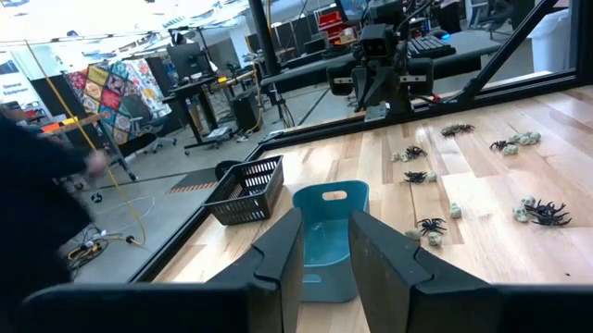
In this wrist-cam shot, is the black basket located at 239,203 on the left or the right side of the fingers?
For the black basket located at 239,203, it's left.

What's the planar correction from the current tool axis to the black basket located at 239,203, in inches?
Move 4.1 inches left and 6.0 inches down.

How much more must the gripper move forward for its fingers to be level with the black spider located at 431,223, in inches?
Around 8.5 inches forward.

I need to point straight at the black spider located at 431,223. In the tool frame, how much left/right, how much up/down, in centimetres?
It's 14.6 centimetres right and 12.6 centimetres down in the gripper's frame.

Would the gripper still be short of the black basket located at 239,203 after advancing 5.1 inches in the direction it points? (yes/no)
yes

